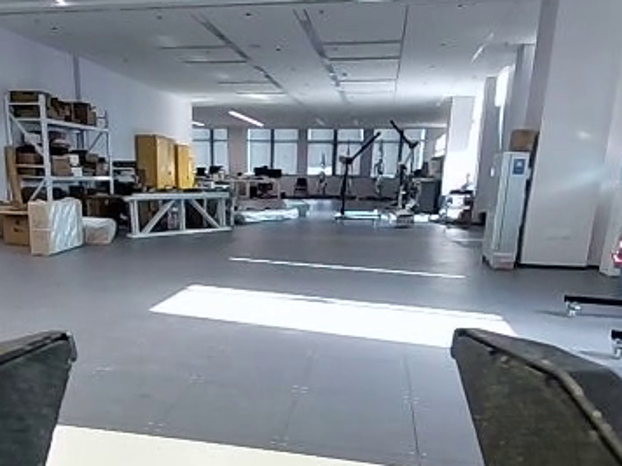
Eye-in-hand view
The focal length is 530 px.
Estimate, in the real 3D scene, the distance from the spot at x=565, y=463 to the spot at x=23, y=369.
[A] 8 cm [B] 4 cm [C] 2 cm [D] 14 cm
A
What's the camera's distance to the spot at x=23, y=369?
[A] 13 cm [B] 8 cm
B
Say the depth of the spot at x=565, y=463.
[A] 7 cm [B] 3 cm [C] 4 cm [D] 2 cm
A
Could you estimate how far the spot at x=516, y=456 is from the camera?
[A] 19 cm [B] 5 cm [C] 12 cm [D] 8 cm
D
